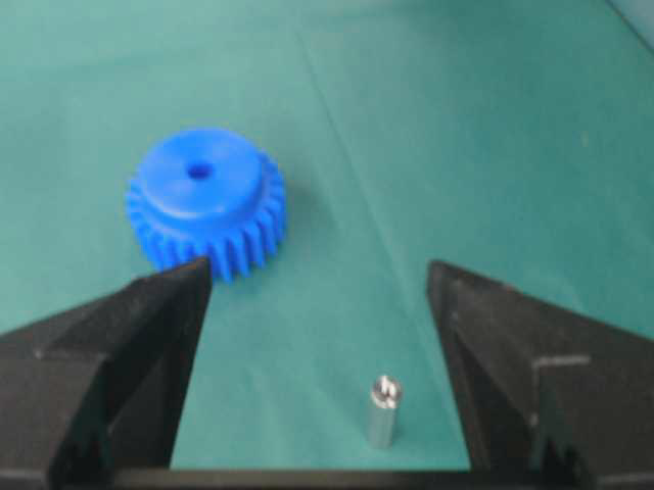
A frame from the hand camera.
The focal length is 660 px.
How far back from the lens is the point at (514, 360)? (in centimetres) 10.8 cm.
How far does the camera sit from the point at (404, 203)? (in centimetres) 36.6 cm.
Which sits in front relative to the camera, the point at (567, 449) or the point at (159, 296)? The point at (567, 449).
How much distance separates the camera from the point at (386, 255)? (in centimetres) 34.4 cm.
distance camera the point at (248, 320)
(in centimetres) 32.3 cm.
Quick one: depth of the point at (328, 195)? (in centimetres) 37.1 cm.
